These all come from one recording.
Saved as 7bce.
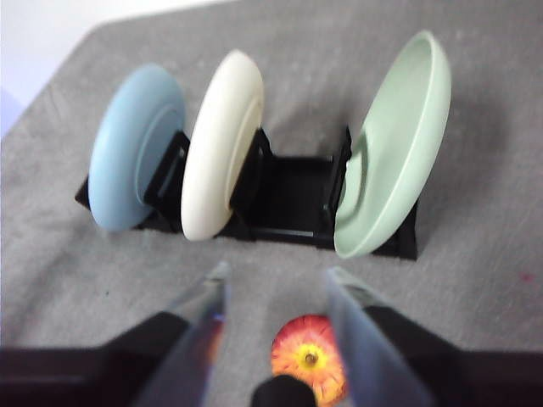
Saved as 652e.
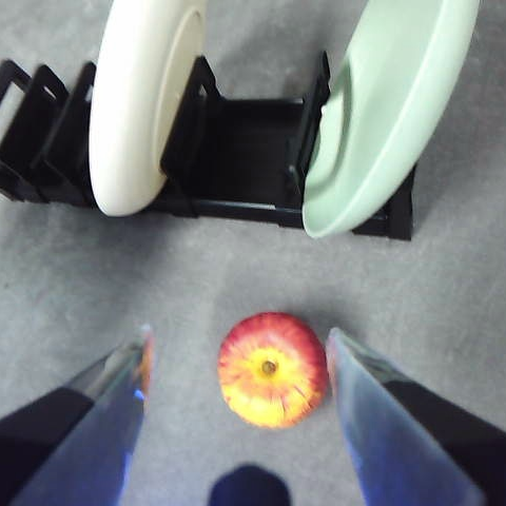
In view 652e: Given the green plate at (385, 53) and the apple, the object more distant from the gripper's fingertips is the green plate.
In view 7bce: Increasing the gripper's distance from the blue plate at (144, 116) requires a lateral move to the right.
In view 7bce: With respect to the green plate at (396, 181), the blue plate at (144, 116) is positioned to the left in the frame.
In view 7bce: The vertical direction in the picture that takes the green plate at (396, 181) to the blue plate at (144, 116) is up.
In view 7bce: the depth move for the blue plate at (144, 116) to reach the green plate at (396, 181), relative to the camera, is closer
